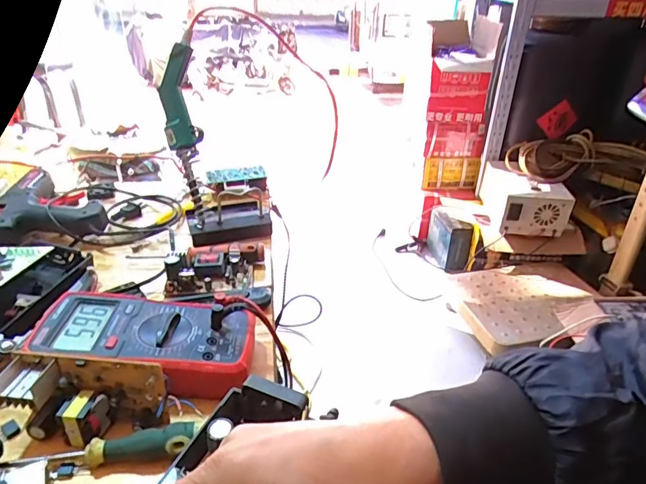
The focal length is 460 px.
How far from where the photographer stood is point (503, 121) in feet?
4.890

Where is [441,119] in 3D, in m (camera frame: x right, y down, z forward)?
(0.389, -0.403, 1.503)

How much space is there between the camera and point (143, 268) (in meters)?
0.563

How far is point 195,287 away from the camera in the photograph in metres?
0.519

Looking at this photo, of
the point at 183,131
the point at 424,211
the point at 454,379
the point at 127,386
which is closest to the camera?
the point at 127,386

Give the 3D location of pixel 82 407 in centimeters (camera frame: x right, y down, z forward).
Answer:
(-18.0, 12.4, 34.3)

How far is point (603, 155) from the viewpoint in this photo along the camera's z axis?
1.367m

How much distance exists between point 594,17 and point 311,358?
3.786 feet

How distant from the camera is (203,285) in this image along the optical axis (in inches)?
20.36

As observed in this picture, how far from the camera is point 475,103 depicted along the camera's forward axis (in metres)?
1.476

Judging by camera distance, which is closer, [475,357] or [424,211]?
[475,357]

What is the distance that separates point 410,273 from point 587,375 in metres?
1.247

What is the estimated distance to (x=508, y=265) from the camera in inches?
56.18

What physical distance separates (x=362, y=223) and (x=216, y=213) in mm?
1270

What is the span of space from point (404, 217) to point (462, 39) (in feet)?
1.969

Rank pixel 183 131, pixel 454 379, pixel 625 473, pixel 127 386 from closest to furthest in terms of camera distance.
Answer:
pixel 625 473, pixel 127 386, pixel 183 131, pixel 454 379

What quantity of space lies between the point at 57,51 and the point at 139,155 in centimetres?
78.5

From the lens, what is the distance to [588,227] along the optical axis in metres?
1.406

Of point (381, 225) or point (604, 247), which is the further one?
point (381, 225)

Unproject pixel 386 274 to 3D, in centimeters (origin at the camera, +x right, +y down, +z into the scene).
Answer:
(21.4, 11.1, 155.6)

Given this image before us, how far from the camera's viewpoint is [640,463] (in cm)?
24.0

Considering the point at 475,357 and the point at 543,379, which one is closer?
the point at 543,379

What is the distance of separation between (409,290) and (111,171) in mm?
948
